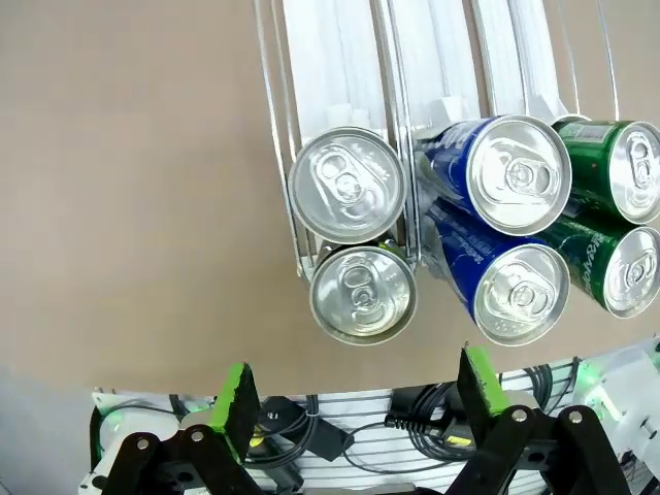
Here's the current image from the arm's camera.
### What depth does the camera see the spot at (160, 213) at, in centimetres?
30.1 cm

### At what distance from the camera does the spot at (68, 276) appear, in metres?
0.324 m

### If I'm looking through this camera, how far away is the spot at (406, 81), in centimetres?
25.6 cm

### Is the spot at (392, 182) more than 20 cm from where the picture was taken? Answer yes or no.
No

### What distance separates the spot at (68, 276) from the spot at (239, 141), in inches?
9.3 in

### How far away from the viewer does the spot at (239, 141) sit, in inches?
11.1 in

